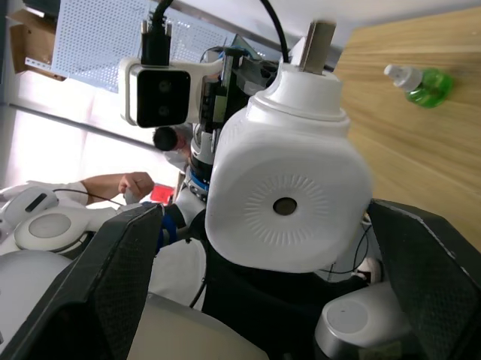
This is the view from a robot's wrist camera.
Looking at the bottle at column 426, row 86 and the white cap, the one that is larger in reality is the bottle.
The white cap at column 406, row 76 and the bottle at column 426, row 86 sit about 3.1 centimetres from each other.
